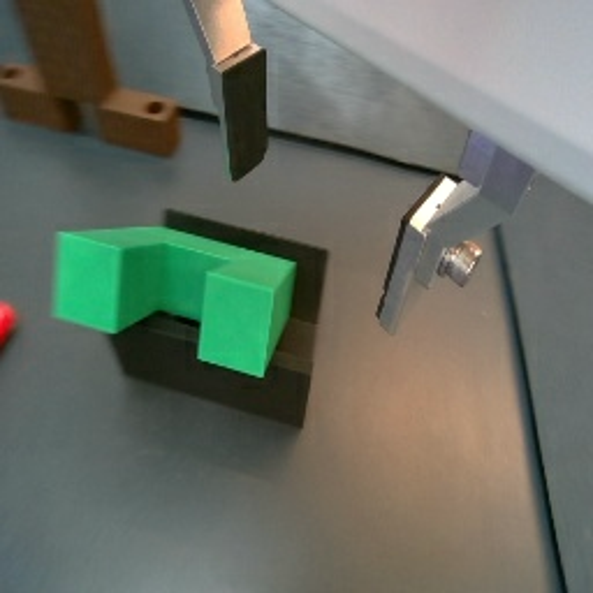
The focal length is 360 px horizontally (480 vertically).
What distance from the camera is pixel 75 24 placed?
0.955 ft

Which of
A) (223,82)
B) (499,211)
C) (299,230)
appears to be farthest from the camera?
(299,230)

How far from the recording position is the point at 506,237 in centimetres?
31.4

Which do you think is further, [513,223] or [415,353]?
[513,223]

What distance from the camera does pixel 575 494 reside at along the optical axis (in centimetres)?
20.2

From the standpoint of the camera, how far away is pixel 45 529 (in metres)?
0.188

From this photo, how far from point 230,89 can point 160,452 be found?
0.156 m

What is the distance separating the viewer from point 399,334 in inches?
10.51

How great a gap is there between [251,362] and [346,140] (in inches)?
10.46

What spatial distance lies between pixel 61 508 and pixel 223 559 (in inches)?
3.55

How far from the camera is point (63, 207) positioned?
30.6 centimetres

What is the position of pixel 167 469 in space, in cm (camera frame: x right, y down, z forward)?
(-7.0, 7.3, 20.8)

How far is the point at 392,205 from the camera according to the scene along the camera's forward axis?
0.341m

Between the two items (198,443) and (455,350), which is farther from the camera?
(455,350)

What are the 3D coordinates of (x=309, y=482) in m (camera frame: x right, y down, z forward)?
(0.011, 0.080, 0.210)

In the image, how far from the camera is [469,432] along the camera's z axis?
233mm

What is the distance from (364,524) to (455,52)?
0.187m

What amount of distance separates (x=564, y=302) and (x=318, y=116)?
0.247 m

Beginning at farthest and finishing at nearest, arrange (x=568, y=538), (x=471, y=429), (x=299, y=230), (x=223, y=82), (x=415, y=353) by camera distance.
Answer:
(x=299, y=230)
(x=415, y=353)
(x=471, y=429)
(x=568, y=538)
(x=223, y=82)

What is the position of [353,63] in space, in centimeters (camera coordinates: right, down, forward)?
(6.4, -17.8, 36.4)

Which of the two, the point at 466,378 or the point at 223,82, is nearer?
the point at 223,82

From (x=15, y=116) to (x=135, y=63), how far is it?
0.408 feet

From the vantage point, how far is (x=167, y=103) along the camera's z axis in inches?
13.44
